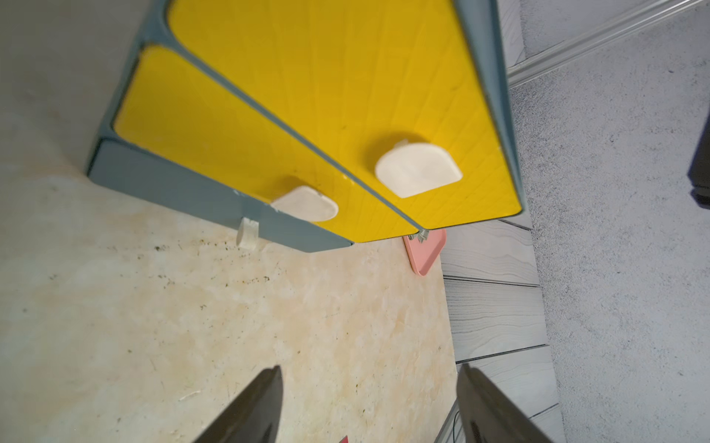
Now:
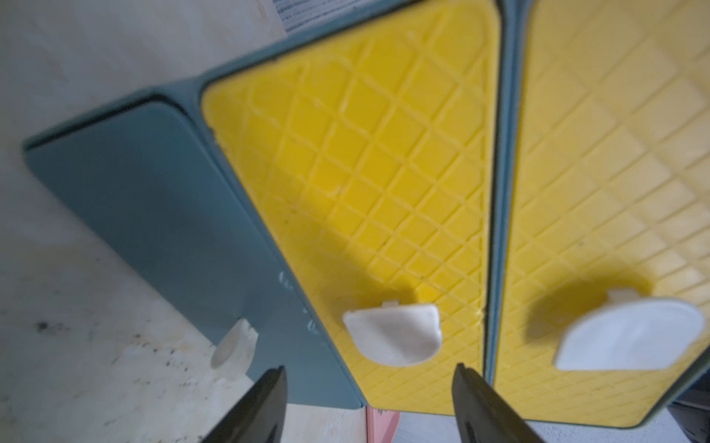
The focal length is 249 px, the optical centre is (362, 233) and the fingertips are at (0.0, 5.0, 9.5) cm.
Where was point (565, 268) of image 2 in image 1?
[352, 141]
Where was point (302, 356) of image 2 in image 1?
[288, 228]
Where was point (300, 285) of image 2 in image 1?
[246, 194]
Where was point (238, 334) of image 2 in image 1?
[243, 226]
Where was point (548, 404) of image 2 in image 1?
[450, 214]
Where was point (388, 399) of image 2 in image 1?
[360, 235]
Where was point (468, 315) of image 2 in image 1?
[342, 180]
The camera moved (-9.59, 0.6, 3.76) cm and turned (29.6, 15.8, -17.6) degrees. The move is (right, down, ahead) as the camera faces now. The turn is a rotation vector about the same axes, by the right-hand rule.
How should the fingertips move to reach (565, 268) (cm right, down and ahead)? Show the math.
Match in image 1: (352, 141)
Lens distortion: small
Without the rotation = (352, 141) rotated by (-29.6, -15.8, 17.6) degrees = (291, 262)
Disparity in x = 291 − 565 = -274 px
Pixels from centre = 291 − 362 = -71 px
Depth = (focal length × move right − pixels from centre × move ahead) / disparity = (249 × (-9.59) − (-71) × 3.76) / (-274) = (-2387.91 − (-266.96)) / (-274) = -2120.95 / (-274) = 7.7 cm
Right of the camera = (x − centre x) × depth / focal length = (565 − 362) × 7.7 / 249 = 6.3 cm
Down from the camera = (y − centre y) × depth / focal length = (268 − 233) × 7.7 / 249 = 1.1 cm
From the fingertips = (right, down, depth) − fingertips = (6.3, 1.1, 7.7) − (0.0, 5.0, 9.5) = (6.3, -3.9, -1.8) cm
Between the fingers? no
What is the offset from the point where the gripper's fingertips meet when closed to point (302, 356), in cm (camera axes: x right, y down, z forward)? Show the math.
Match in image 1: (288, 228)
Lens distortion: small
Without the rotation = (288, 228) rotated by (-29.6, -15.8, 17.6) degrees = (173, 333)
Disparity in x = 173 − 302 = -129 px
Pixels from centre = 173 − 362 = -189 px
Depth = (focal length × move right − pixels from centre × move ahead) / disparity = (249 × (-9.59) − (-189) × 3.76) / (-129) = (-2387.91 − (-710.64)) / (-129) = -1677.27 / (-129) = 13.0 cm
Right of the camera ≈ -3.2 cm
Down from the camera ≈ 6.0 cm
From the fingertips = (right, down, depth) − fingertips = (-3.2, 6.0, 13.0) − (0.0, 5.0, 9.5) = (-3.2, 1.0, 3.5) cm
Between the fingers? no
